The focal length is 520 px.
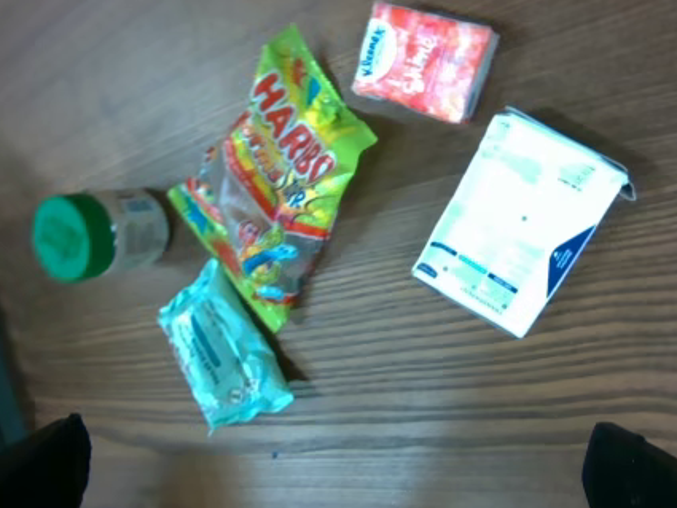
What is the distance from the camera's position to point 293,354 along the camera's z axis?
0.41m

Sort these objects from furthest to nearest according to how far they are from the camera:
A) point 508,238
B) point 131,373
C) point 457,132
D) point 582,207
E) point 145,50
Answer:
point 131,373, point 145,50, point 457,132, point 508,238, point 582,207

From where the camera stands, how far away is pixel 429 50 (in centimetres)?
29.1

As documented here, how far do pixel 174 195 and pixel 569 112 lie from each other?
11.44 inches

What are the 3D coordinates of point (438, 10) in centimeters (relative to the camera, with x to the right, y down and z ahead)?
(6.2, -14.9, 31.6)

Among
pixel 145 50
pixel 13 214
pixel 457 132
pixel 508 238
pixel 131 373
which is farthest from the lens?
pixel 13 214

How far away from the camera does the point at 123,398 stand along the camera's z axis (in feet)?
1.68

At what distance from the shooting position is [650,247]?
11.24 inches

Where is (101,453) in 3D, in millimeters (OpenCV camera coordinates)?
(-252, 212, 544)

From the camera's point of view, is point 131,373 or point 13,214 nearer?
point 131,373

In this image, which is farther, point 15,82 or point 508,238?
point 15,82

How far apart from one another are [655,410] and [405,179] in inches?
8.00

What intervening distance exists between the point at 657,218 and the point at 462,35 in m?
0.15

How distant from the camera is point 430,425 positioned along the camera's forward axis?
365 mm

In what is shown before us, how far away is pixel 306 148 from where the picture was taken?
13.39 inches

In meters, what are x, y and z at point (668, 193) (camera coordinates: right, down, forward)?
(0.178, -0.033, 0.278)

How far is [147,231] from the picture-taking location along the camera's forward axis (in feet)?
1.37

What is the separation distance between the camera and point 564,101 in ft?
0.96

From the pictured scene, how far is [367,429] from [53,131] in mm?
403

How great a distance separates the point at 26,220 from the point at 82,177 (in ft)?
0.34

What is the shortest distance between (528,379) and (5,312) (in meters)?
0.56

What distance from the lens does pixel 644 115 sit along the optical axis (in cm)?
27.7

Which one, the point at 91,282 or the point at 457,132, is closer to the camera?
the point at 457,132
